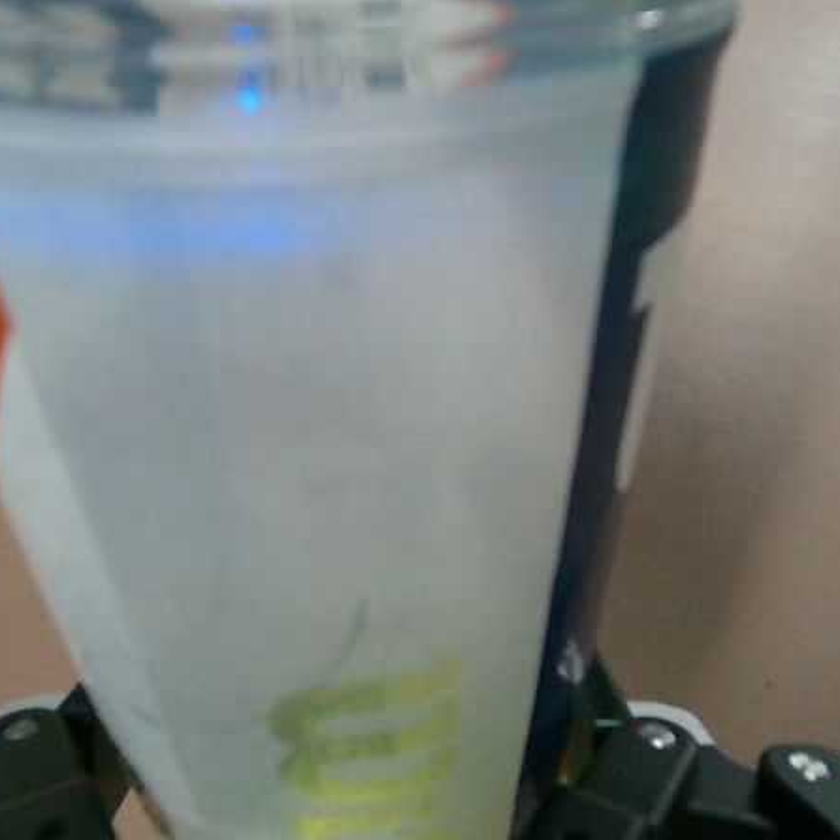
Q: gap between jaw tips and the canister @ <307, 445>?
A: 0.108m
